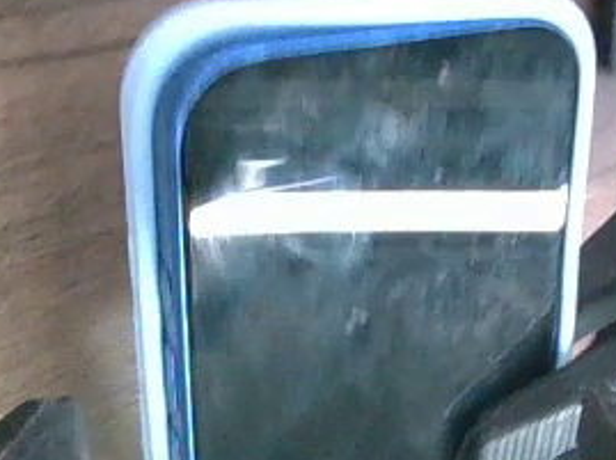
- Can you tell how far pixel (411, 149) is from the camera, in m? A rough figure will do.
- 0.13 metres
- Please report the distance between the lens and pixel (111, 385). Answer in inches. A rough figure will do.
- 8 inches
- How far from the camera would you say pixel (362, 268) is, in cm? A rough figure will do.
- 13 centimetres
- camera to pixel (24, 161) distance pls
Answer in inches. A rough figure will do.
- 7 inches
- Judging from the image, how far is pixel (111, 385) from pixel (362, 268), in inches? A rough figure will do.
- 4 inches
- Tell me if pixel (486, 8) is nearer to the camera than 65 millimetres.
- No
